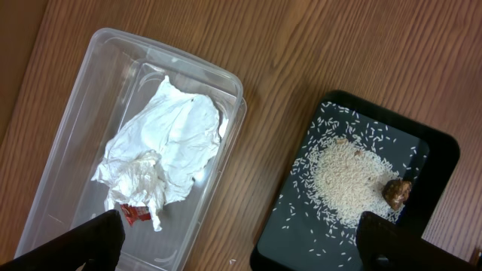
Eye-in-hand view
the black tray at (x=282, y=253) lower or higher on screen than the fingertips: Lower
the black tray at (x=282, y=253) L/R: Right
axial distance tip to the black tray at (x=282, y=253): 19cm
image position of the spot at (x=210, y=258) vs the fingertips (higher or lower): Lower
